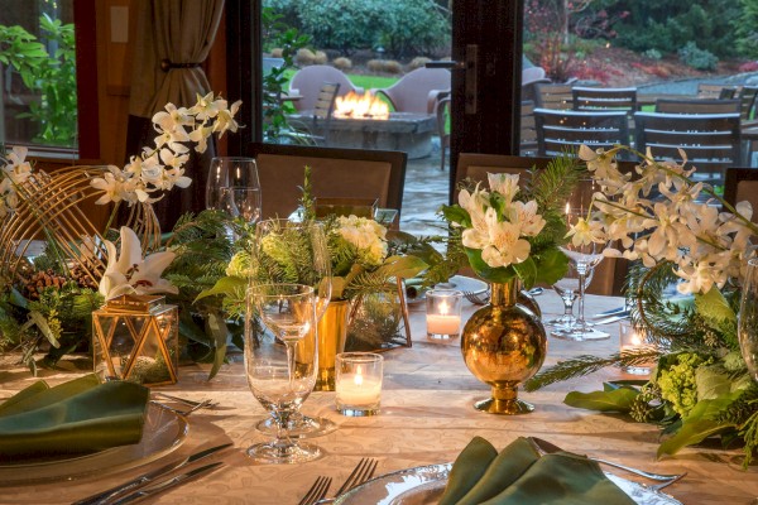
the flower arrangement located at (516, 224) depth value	6.0 ft.
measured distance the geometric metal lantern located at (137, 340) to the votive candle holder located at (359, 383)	0.9 ft.
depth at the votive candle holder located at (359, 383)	6.2 ft.
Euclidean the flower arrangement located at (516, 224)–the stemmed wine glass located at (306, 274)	0.8 ft.
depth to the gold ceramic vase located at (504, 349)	6.2 ft.
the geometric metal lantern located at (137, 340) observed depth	6.4 ft.
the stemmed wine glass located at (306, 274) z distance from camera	6.2 ft.
